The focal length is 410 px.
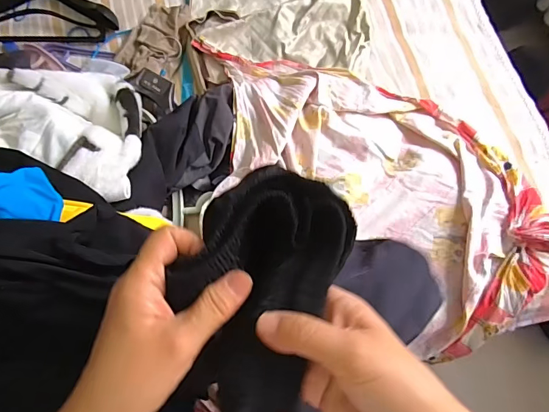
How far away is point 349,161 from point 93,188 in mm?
479

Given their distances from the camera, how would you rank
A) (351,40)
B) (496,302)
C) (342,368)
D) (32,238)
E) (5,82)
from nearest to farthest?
1. (342,368)
2. (32,238)
3. (5,82)
4. (496,302)
5. (351,40)

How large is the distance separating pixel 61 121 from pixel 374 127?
590 mm

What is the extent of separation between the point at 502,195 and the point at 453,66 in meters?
0.303

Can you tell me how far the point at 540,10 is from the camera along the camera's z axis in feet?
4.828

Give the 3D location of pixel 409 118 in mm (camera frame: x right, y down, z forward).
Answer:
(278, -183, 879)

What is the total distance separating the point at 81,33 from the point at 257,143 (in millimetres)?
541

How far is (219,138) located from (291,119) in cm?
14.2

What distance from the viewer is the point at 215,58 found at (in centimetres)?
91.9

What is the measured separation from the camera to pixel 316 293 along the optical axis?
0.862 ft

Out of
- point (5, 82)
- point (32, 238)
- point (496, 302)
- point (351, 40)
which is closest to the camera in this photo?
point (32, 238)

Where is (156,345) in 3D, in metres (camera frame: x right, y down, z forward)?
(-0.065, 0.076, 0.226)

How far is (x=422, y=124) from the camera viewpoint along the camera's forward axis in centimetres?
86.9

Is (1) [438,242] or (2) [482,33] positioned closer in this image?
(1) [438,242]

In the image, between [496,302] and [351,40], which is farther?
[351,40]

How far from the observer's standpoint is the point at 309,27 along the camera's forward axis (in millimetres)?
919

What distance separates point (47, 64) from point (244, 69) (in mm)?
461

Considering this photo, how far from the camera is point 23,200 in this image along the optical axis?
51.9 cm

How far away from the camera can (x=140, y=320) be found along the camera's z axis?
0.232 meters

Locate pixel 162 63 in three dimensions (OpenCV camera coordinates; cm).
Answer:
(-25.7, -32.4, 91.4)

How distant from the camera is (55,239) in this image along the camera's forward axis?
50.4 cm

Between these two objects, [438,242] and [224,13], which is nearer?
[438,242]

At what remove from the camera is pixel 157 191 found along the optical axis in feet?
2.359
